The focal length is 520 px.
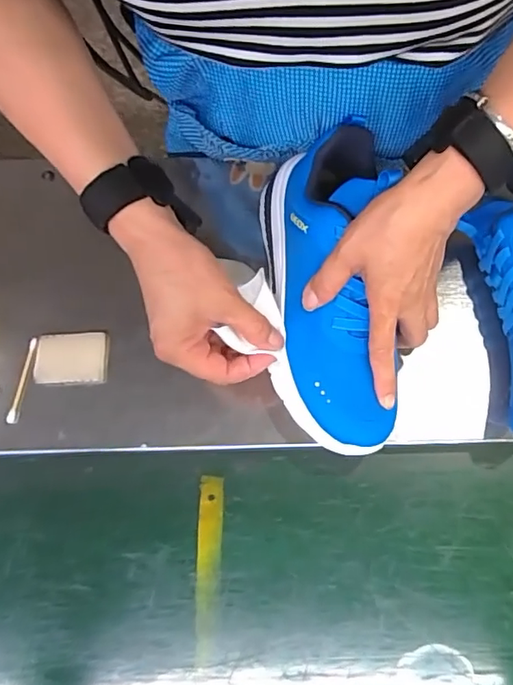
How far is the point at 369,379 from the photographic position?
353 millimetres

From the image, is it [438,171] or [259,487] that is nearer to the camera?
[438,171]

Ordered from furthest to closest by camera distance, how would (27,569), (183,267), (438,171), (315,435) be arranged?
1. (27,569)
2. (315,435)
3. (183,267)
4. (438,171)

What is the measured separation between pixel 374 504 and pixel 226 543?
120 mm

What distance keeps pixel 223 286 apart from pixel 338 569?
237 millimetres

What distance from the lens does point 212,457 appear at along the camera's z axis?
1.470 ft

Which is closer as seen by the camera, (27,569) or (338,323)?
(338,323)

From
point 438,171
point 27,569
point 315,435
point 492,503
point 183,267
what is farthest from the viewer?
point 27,569

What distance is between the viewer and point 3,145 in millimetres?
1461

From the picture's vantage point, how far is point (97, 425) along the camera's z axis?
0.443 m

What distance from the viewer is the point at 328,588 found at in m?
0.409

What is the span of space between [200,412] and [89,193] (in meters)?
0.186

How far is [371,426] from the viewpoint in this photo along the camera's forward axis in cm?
35.5

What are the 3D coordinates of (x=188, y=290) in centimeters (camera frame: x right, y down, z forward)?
(-3.9, -3.4, 33.2)

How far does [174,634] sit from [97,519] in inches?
4.13

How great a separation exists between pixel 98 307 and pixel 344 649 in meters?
0.329

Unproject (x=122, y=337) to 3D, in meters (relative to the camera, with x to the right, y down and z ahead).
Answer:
(-0.106, -0.008, 0.458)

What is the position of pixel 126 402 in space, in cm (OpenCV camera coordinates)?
(-9.8, 4.4, 44.4)

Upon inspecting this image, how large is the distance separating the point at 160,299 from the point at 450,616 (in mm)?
312

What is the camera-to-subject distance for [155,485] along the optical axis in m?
0.450

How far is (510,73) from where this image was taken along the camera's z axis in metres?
0.264

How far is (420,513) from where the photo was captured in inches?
15.98
